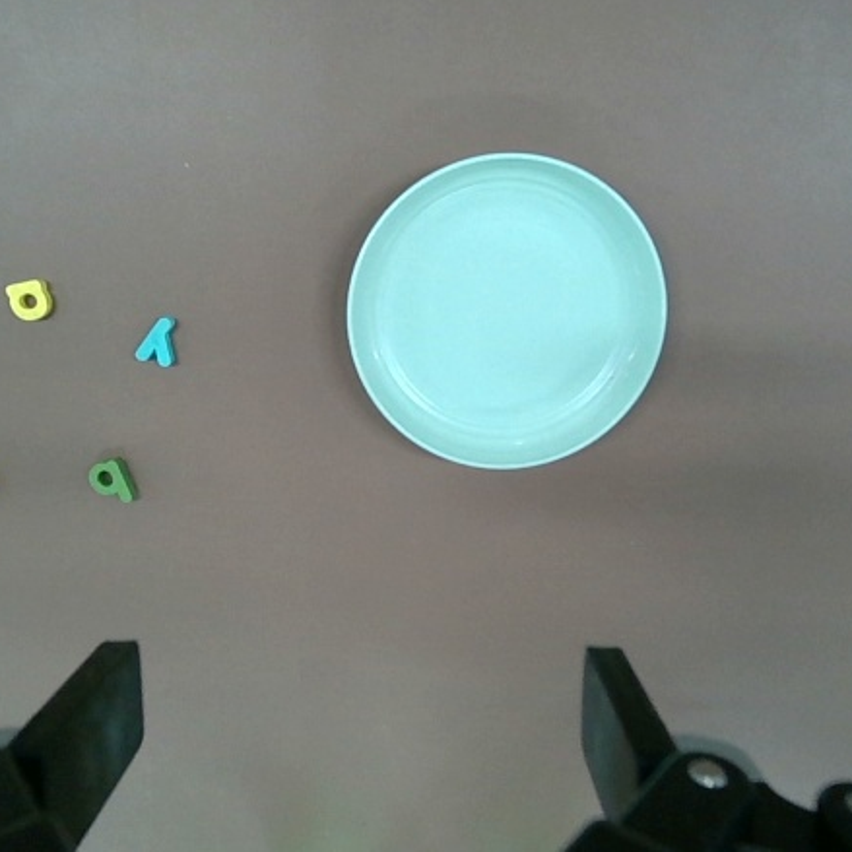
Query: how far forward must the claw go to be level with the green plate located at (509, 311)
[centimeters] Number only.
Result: 33.3
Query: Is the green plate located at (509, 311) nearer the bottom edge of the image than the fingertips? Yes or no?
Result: no
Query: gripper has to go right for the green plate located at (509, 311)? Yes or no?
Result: yes
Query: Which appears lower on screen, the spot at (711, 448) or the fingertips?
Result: the fingertips
